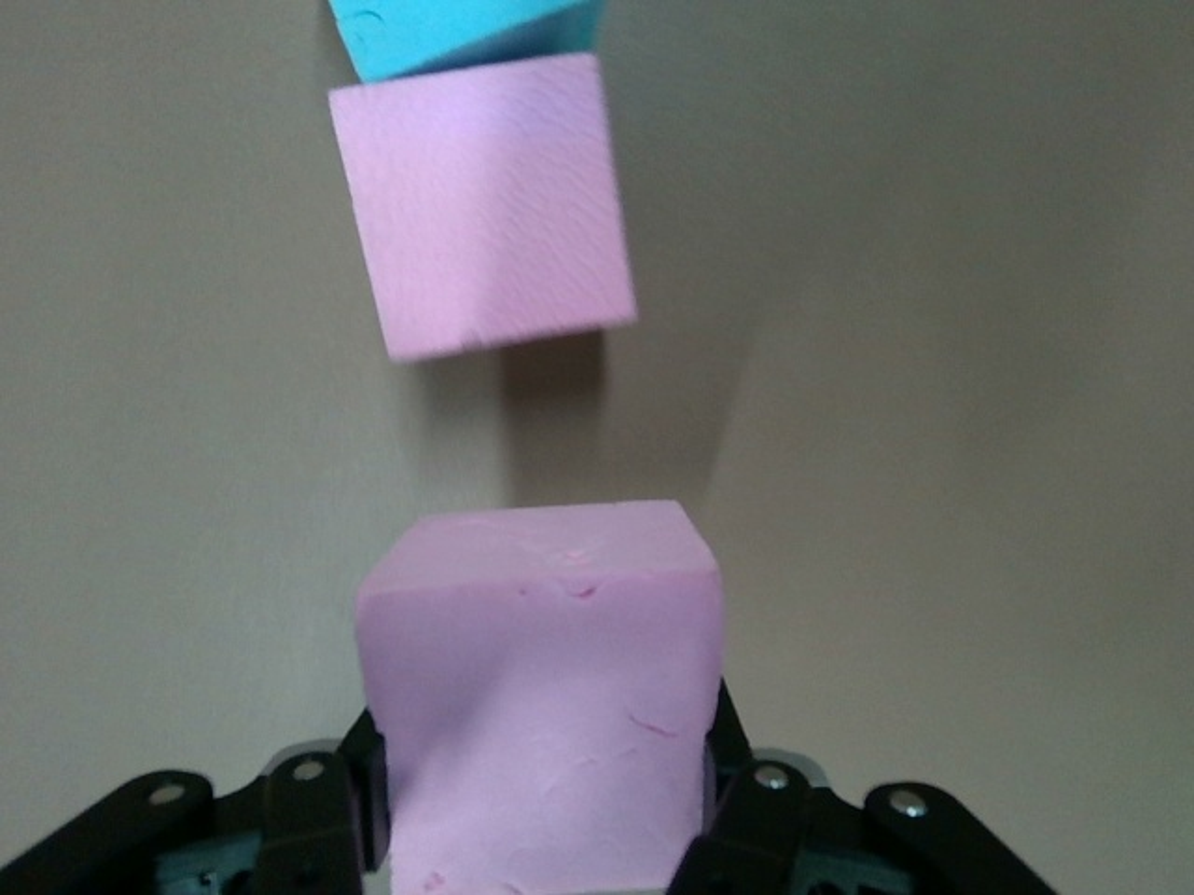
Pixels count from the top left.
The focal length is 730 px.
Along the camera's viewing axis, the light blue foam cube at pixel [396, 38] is 0.157 m out.
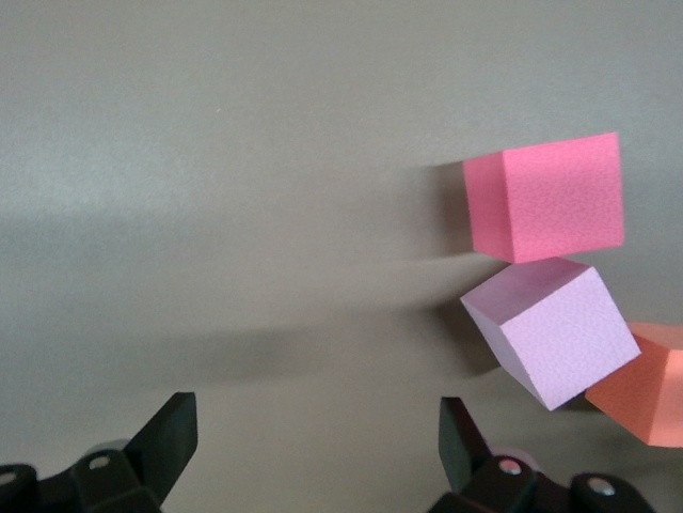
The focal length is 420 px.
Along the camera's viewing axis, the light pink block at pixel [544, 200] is 0.212 m out.
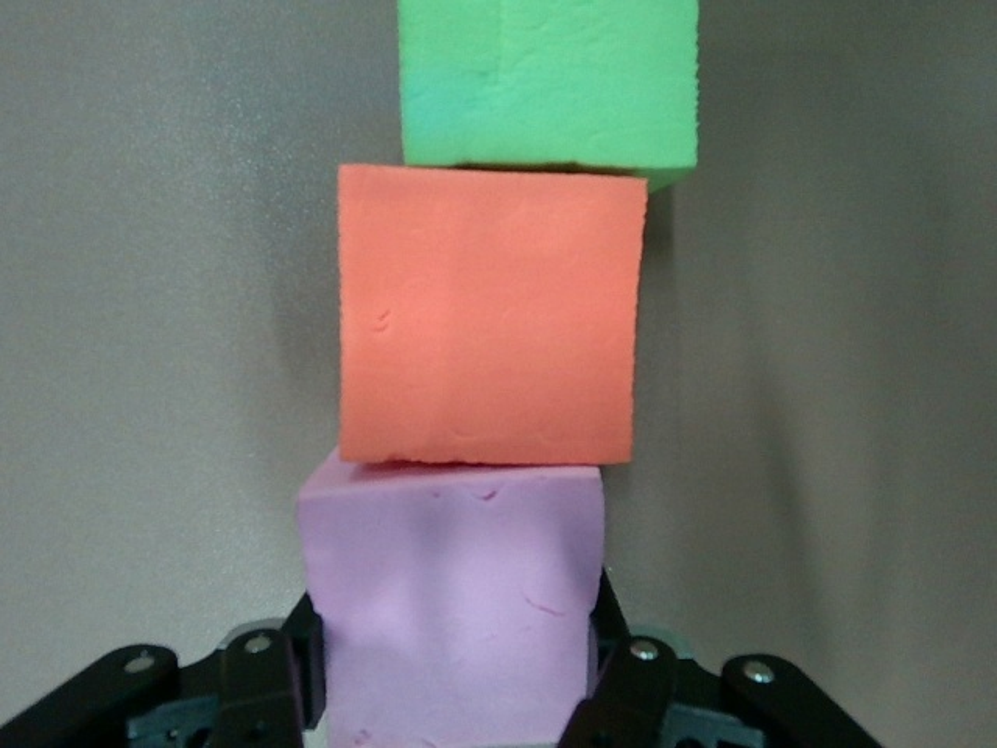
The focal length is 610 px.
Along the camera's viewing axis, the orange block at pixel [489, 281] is 0.119 m out.
